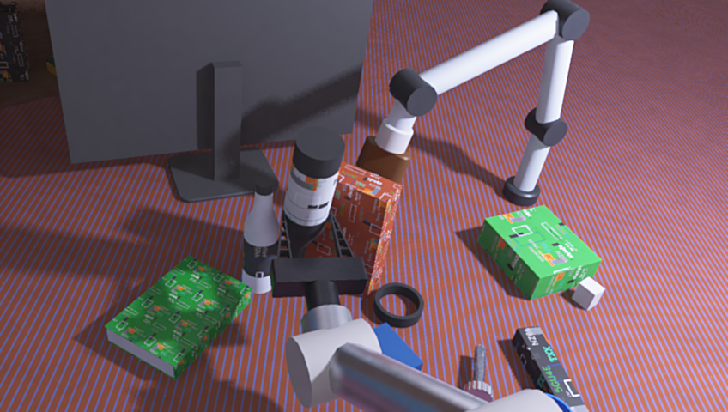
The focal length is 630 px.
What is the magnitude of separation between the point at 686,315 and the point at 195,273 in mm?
969

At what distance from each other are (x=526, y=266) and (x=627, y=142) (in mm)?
789

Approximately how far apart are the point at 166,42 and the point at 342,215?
0.464 m

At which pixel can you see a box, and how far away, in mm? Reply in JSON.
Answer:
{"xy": [537, 251], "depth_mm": 1269}

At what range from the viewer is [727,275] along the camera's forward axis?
140.6 centimetres

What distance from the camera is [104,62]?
1.152m

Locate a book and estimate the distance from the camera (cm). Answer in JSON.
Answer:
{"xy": [178, 316], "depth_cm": 104.6}

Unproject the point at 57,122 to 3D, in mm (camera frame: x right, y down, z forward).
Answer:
(-719, -196, 1486)

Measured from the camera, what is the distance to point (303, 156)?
94.4cm

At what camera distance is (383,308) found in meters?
1.141

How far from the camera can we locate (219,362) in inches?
40.47

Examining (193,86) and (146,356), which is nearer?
(146,356)

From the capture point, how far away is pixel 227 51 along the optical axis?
123.8cm

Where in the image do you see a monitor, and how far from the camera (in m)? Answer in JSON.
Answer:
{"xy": [205, 81], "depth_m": 1.257}

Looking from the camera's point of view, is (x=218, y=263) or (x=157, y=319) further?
(x=218, y=263)

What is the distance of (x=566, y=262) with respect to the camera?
49.49 inches

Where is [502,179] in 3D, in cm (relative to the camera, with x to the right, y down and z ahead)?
(34.4, -6.5, 157.4)

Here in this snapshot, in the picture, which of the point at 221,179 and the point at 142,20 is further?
the point at 221,179

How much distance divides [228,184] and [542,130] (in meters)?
0.690

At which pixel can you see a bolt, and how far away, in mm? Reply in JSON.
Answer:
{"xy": [479, 377], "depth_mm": 1042}

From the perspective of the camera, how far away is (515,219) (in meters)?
1.344
